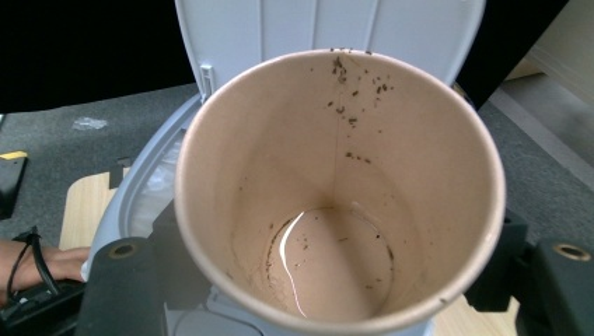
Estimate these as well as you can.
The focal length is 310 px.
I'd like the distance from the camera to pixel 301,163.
13.0 cm or so.
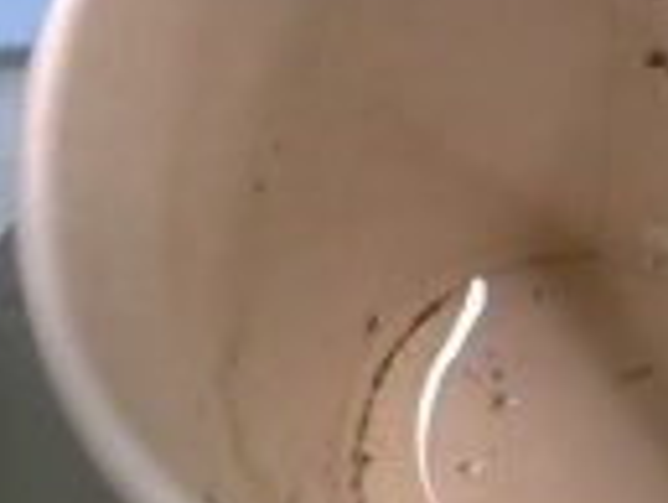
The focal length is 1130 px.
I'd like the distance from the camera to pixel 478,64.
12.6 cm or so.
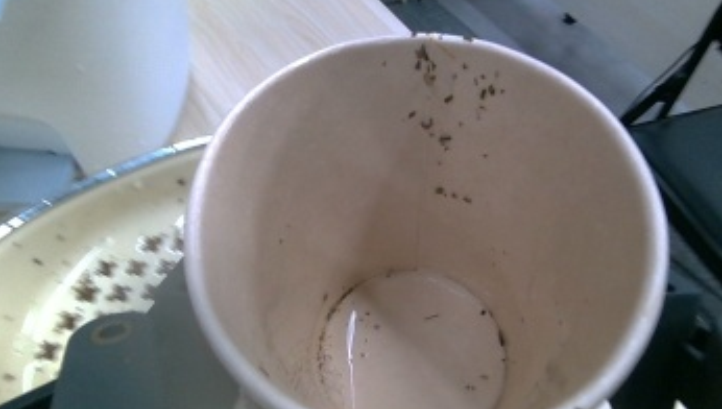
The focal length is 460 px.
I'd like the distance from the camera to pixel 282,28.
44.7 cm or so.
